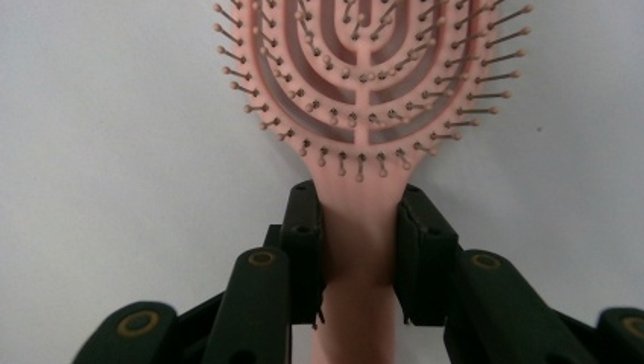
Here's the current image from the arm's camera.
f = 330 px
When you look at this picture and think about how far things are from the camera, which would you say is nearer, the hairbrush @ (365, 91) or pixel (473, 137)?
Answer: the hairbrush @ (365, 91)
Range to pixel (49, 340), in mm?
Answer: 124 mm
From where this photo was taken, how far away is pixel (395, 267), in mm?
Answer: 79 mm
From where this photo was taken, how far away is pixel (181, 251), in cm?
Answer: 11 cm
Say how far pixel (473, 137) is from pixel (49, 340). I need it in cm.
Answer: 17 cm
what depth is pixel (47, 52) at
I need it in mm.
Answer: 100 mm
